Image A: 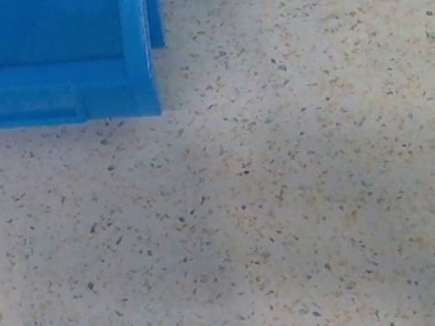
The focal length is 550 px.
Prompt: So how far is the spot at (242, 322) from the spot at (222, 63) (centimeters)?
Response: Estimated: 15.2 cm.

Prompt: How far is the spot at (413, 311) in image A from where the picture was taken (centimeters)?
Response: Depth: 26.5 cm.

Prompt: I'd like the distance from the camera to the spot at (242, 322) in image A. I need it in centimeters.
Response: Estimated at 26.5 cm.

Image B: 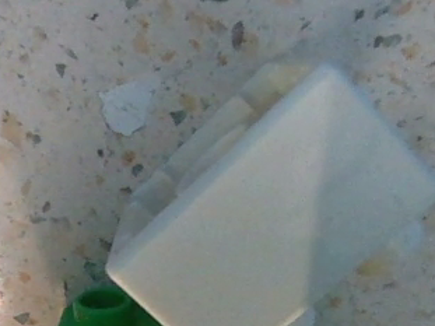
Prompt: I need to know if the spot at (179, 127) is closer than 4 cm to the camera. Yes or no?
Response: No

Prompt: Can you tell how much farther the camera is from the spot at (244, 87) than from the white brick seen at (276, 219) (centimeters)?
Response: 2.8 cm.

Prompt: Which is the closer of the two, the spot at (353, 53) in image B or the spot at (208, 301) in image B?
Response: The nearer one is the spot at (208, 301) in image B.

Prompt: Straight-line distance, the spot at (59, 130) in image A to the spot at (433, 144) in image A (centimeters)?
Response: Straight line: 20.6 cm.

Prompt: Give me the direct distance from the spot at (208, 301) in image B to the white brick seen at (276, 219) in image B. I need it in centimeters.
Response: 1.2 cm or so.

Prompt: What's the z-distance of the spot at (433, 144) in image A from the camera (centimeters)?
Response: Maybe 30.4 cm.

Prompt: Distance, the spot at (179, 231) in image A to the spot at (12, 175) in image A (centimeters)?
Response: Looks like 10.4 cm.

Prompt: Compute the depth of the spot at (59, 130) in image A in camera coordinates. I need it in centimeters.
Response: Somewhere near 31.7 cm.

